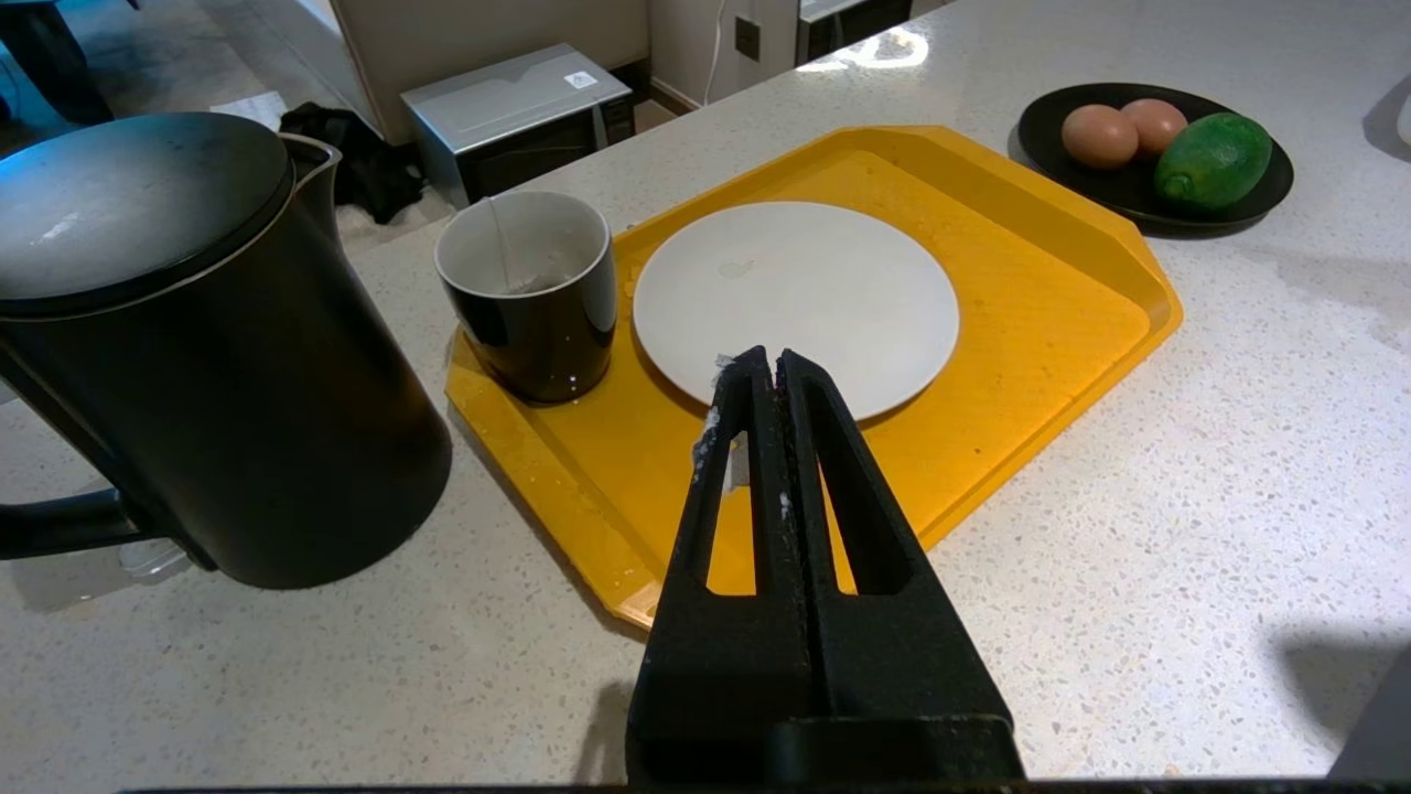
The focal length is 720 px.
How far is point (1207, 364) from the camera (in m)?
0.445
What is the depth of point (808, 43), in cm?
209.6
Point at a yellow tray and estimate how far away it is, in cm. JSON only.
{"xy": [1070, 307], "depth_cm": 47.5}
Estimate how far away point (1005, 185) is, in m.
0.523
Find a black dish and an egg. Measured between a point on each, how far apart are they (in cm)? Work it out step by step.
Black dish: at (1119, 189), depth ≈ 54.4 cm
Egg: at (1099, 133), depth ≈ 54.1 cm
Gap across the image ≈ 4.4 cm
Depth gap = 54.4 - 54.1 = 0.3 cm
Straight-line distance = sqrt(gap across the image^2 + depth gap^2) = sqrt(4.4^2 + 0.3^2) = 4.4 cm
